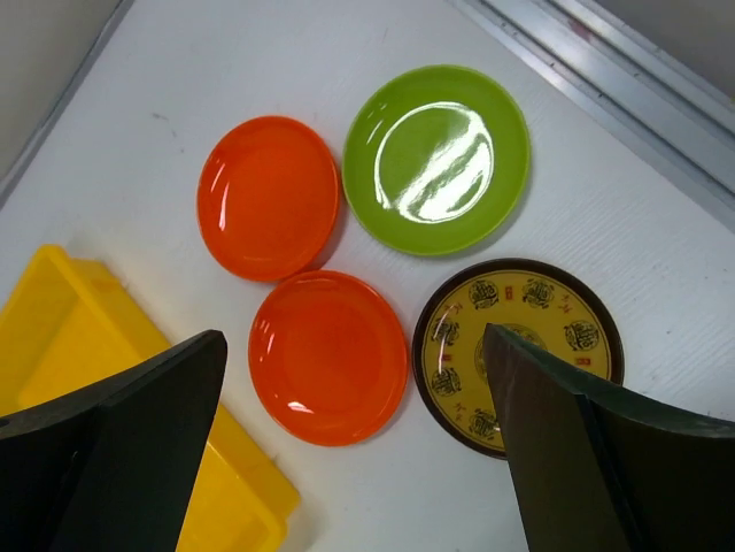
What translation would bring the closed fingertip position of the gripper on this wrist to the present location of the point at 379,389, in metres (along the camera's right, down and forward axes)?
(0.013, 0.071, 0.227)

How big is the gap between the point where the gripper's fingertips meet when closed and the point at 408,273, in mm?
235

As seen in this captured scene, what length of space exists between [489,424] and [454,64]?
28.8 cm

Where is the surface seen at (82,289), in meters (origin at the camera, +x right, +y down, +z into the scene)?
(-0.274, 0.009, 0.428)

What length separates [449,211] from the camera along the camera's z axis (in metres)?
0.364

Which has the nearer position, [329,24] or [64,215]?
[329,24]

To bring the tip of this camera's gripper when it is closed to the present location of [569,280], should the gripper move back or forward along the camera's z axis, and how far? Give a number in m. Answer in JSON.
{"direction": "forward", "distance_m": 0.176}

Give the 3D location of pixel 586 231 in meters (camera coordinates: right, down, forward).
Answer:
(0.159, -0.035, 0.332)

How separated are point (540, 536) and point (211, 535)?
1.432 ft

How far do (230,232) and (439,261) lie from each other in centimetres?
20.4

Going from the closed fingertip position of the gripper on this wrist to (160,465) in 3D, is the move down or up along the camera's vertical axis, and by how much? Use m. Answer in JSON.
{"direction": "down", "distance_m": 0.023}

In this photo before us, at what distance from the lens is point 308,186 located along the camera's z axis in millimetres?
405

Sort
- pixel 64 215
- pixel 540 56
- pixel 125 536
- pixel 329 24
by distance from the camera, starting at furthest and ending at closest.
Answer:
pixel 64 215 → pixel 329 24 → pixel 540 56 → pixel 125 536

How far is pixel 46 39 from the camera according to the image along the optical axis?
19.48 inches

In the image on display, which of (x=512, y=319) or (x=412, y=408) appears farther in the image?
(x=412, y=408)

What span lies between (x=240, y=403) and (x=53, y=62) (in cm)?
44.5

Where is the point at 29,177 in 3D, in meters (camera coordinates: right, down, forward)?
(-0.416, -0.124, 0.548)

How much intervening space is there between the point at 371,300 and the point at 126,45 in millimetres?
403

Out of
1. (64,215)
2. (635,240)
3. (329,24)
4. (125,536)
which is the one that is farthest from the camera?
(64,215)

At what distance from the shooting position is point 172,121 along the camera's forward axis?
47.0 centimetres

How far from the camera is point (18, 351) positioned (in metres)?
0.508

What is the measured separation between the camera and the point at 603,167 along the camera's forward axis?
329mm

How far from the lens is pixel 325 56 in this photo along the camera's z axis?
40.9 cm

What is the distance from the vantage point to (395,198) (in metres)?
0.379

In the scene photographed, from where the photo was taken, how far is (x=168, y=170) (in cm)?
47.0

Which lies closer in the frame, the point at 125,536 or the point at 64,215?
the point at 125,536

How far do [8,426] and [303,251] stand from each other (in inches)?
13.11
